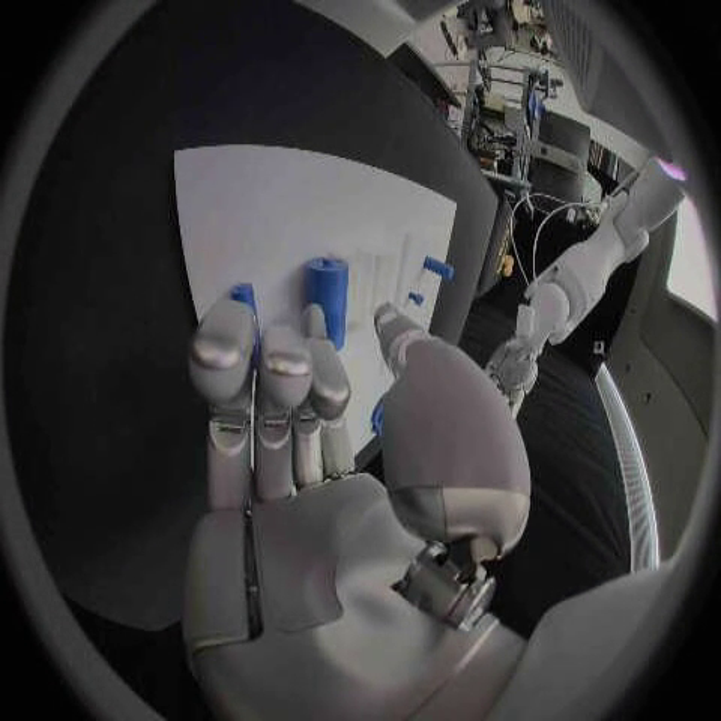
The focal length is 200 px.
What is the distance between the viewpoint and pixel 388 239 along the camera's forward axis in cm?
20.0

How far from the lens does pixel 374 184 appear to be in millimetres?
158

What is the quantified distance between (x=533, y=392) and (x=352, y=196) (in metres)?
1.872

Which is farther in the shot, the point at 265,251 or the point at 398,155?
the point at 398,155

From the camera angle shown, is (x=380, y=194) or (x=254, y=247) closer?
(x=254, y=247)

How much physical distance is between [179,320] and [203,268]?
0.104 ft

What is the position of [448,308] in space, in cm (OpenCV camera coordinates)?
(23.0, -10.1, 46.1)

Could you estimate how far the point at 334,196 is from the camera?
5.40 inches

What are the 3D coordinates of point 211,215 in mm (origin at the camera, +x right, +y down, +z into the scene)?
(-82, -65, 85)

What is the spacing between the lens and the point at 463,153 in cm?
24.1

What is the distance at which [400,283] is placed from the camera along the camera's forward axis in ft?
0.810

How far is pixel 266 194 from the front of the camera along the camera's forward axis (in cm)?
10.3

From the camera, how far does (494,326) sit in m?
2.007

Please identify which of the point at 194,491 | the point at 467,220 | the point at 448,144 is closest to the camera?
the point at 194,491

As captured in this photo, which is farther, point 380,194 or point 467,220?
point 467,220

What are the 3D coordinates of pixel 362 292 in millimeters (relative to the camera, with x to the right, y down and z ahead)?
(8, -57, 206)

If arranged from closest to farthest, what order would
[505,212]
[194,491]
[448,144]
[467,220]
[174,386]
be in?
[174,386] → [194,491] → [448,144] → [467,220] → [505,212]

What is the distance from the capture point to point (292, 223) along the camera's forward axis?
4.90 inches

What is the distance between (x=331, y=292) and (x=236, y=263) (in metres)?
0.065

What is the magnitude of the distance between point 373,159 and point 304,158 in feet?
0.233

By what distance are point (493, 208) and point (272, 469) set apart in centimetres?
73.3

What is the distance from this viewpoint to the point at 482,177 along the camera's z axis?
1.078 ft

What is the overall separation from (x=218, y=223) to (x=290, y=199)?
5.0 cm
